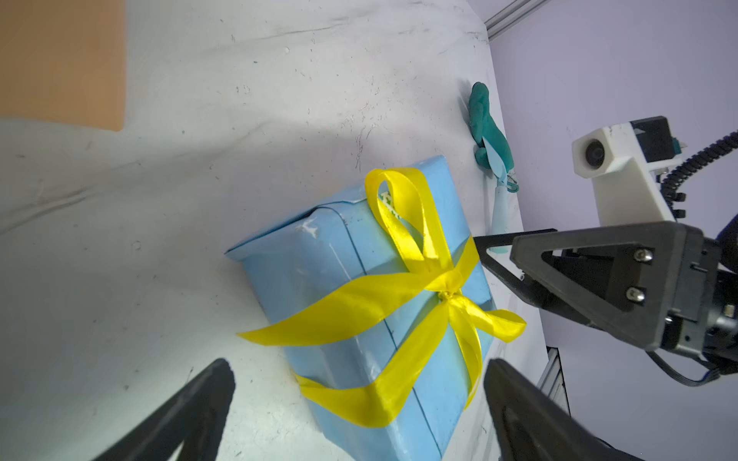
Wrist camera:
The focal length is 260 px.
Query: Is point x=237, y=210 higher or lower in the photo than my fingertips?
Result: Higher.
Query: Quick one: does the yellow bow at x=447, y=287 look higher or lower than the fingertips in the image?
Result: Higher.
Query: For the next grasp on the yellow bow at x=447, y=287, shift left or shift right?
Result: Right.
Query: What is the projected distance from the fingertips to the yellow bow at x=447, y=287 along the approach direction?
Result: About 2.2 inches.
